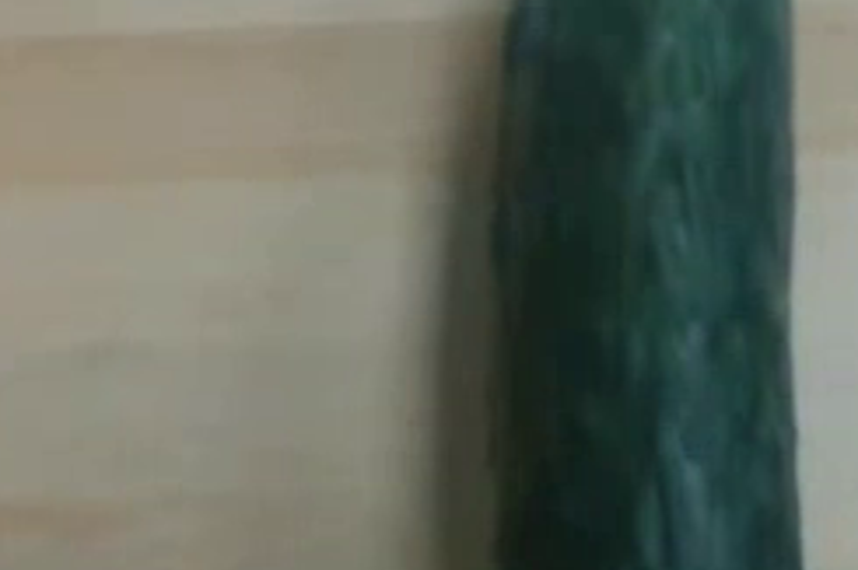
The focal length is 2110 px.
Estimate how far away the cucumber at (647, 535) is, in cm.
24.5
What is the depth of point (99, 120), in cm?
29.3
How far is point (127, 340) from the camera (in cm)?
28.5
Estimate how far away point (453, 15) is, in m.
0.29
